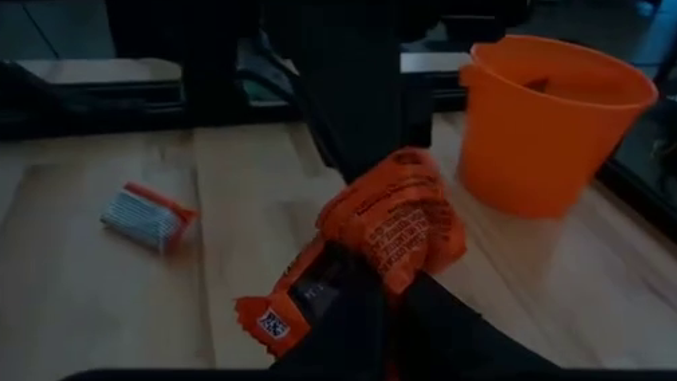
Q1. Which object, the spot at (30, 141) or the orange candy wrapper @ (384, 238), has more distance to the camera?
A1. The spot at (30, 141)

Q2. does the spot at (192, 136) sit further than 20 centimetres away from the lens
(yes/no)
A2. Yes

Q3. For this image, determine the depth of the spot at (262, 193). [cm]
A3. 37.1 centimetres

